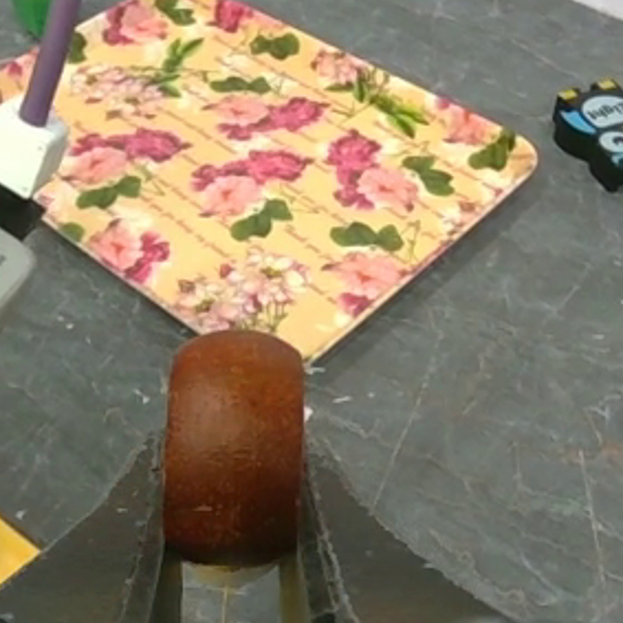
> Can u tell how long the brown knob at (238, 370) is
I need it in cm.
That's around 2.6 cm.
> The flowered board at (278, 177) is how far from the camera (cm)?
It's roughly 51.5 cm from the lens.
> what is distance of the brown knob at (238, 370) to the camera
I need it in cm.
Maybe 10.3 cm.
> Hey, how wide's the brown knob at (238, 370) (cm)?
I'd estimate 1.5 cm.
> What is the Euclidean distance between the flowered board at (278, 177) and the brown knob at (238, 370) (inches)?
Best guess: 16.6 in.
